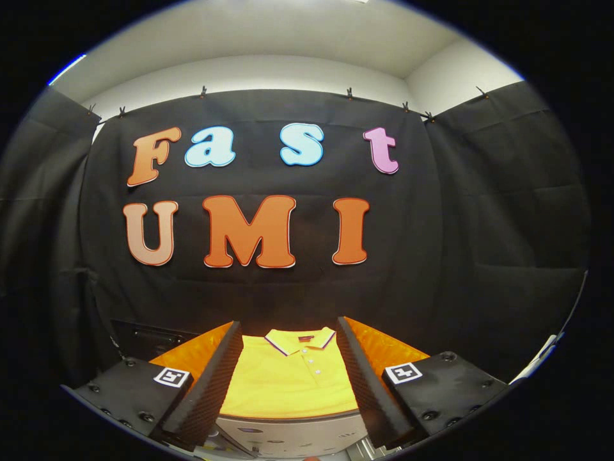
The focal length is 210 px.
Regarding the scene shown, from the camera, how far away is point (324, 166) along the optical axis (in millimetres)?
878

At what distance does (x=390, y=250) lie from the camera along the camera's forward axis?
92.2 centimetres

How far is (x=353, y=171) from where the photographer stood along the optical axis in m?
0.898

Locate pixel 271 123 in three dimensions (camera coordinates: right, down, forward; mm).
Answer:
(-158, -585, 850)

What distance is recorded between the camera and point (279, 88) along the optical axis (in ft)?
3.033

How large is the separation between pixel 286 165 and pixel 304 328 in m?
0.848

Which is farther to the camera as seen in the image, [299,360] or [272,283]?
[272,283]

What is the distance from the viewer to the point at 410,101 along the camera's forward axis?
3.572 feet

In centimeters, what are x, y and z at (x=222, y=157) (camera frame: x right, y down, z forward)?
(-37.0, -37.4, 80.8)

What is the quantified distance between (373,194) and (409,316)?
2.530 ft

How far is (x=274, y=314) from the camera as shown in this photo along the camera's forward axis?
2.749 feet

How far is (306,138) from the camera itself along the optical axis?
0.871m

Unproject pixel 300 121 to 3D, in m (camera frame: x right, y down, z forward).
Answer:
(-0.021, -0.607, 0.874)

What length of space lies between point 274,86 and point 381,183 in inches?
35.64

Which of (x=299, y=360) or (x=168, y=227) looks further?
(x=168, y=227)

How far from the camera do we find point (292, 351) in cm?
38.3

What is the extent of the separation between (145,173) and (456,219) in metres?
1.618

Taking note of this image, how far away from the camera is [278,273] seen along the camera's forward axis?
84.0 centimetres

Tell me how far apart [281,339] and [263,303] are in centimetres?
43.0

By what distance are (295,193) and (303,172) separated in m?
0.113

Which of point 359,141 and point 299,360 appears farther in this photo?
point 359,141
